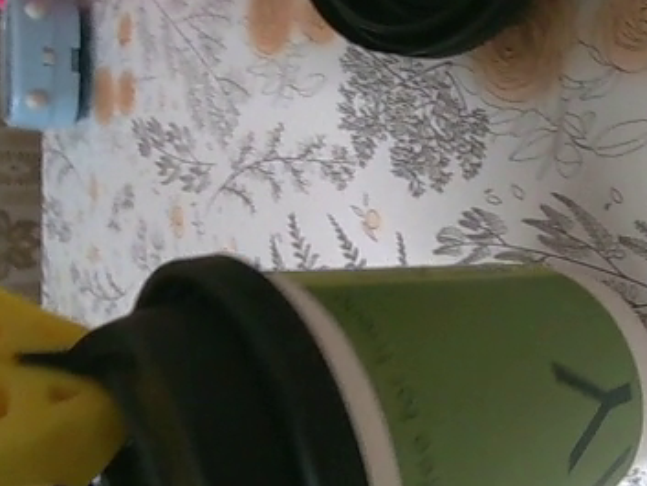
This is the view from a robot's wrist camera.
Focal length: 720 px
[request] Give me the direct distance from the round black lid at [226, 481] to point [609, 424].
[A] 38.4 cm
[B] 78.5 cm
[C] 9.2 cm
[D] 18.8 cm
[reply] C
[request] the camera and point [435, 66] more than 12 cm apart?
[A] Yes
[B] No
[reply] A
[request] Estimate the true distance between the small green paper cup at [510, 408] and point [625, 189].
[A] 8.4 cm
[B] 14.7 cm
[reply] A
